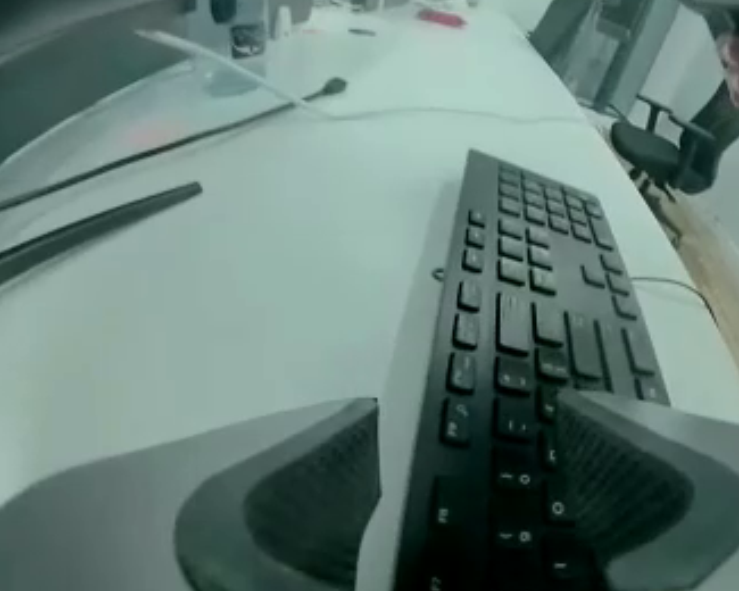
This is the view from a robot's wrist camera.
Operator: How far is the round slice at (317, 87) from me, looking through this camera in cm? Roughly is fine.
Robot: not in this picture
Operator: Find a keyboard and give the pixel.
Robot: (524, 289)
